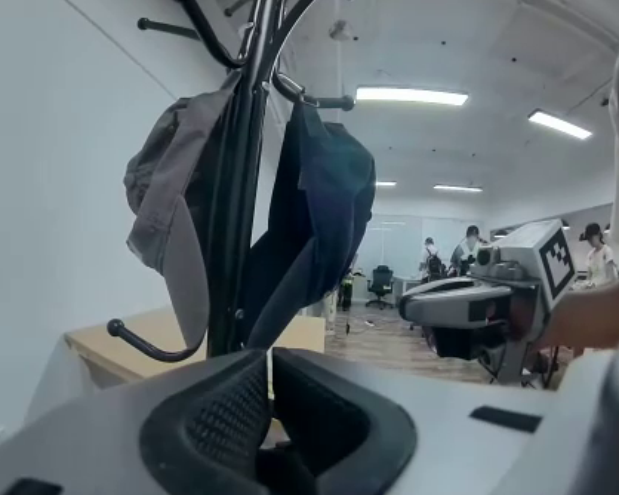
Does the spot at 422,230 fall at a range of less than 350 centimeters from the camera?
no

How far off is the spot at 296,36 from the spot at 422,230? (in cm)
About 474 centimeters.

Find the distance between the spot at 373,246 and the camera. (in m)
5.51 meters, roughly.

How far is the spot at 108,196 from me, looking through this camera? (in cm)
The spot at 108,196 sits about 76 centimeters away.

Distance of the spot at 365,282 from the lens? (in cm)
549 centimeters, roughly.

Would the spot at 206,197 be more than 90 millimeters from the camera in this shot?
yes

